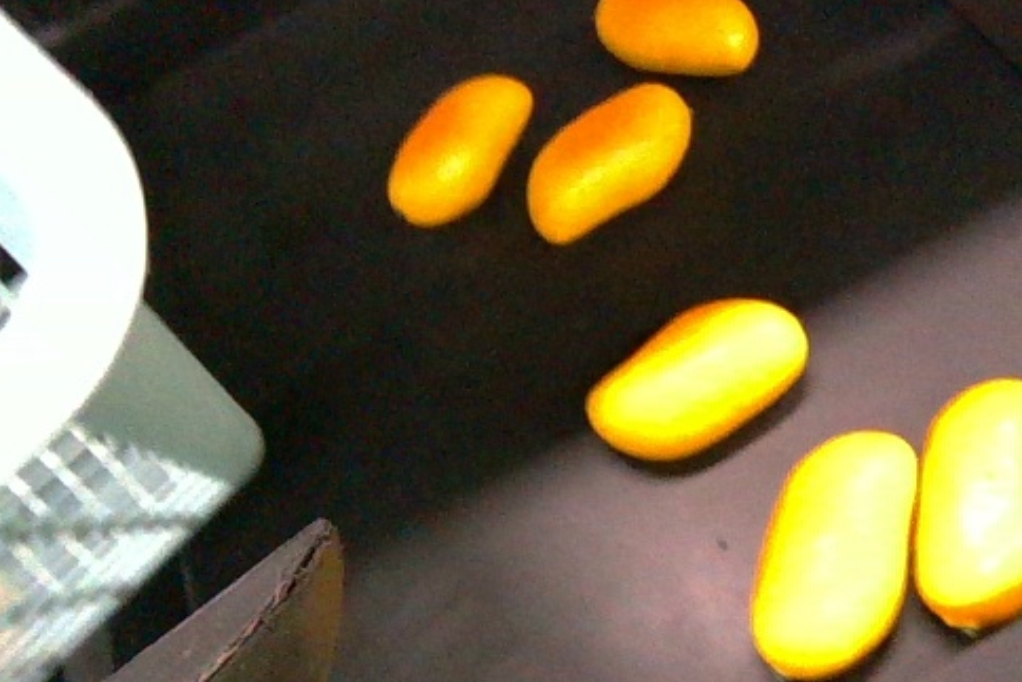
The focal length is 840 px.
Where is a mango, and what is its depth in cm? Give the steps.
Location: (695, 376)
Edge pixels: (610, 446), (790, 312)
Apparent size = sqrt((790 - 610)**2 + (446 - 312)**2) = 224 px
Actual size ~ 10.6 cm
Distance from the camera = focal length * actual size / apparent size = 840 * 10.6 / 224 = 39.8 cm
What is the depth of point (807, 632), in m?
0.32
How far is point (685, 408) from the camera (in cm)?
39.0
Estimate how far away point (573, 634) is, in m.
0.38
